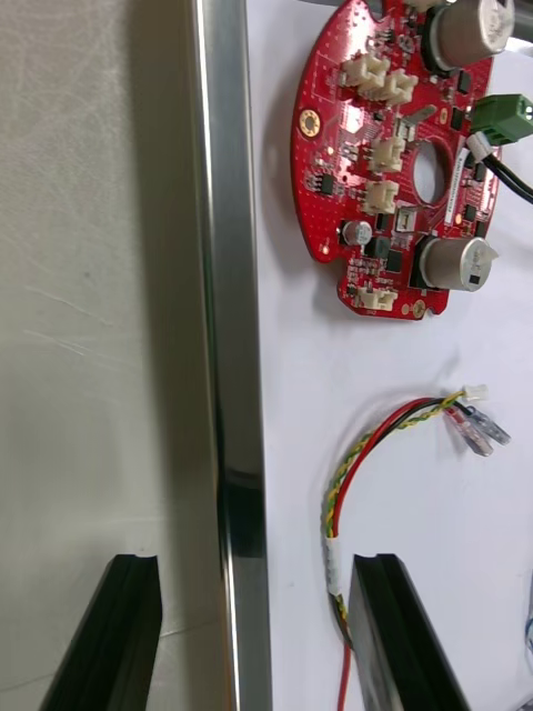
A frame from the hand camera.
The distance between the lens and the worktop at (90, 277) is 0.107 meters.
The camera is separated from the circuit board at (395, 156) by 0.123 meters.
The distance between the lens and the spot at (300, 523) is 0.149 meters.
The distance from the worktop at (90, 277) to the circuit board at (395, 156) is 0.090 meters.
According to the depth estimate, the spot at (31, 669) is 0.117 meters from the camera.
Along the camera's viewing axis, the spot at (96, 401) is 0.112 meters out.
